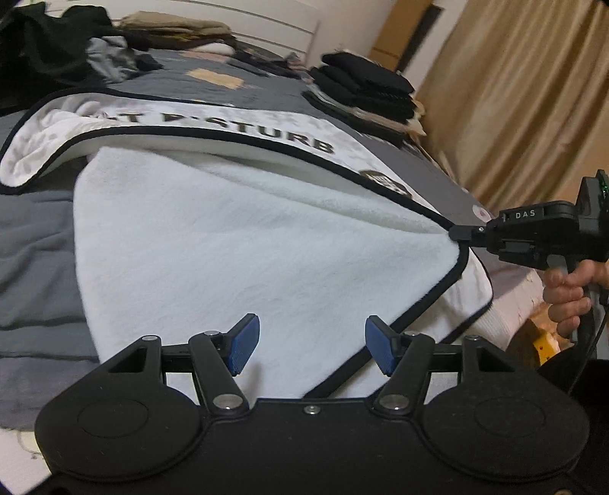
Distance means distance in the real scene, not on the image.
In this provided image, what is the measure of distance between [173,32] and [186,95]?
3.012ft

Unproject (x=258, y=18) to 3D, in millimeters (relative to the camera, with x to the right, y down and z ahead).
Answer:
(-344, -1489, 1348)

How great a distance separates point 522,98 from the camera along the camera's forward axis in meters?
1.02

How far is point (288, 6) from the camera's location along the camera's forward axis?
4.476 feet

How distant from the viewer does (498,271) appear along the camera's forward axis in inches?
20.09

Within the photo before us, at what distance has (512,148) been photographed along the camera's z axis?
111.5 centimetres

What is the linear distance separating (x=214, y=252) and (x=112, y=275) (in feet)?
0.29

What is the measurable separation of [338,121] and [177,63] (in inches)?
26.65

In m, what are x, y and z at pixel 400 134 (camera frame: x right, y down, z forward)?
(0.310, -0.402, 0.903)

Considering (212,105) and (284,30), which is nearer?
(212,105)

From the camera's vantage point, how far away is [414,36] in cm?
154.4

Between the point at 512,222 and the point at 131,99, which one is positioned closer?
the point at 512,222

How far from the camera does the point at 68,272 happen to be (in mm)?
163

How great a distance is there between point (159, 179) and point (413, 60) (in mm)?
2118

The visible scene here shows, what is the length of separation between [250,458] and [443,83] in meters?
1.97

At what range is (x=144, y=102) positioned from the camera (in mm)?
434

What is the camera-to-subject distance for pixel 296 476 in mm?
38

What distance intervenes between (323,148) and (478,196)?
1.16 metres

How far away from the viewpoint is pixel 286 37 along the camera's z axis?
153.5 centimetres

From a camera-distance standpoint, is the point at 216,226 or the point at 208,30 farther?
the point at 208,30

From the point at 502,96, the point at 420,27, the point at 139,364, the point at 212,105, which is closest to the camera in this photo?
the point at 139,364

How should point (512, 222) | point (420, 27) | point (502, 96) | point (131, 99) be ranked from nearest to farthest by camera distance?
point (512, 222), point (131, 99), point (502, 96), point (420, 27)

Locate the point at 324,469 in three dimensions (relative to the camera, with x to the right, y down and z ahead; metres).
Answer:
(0.002, 0.040, 0.040)
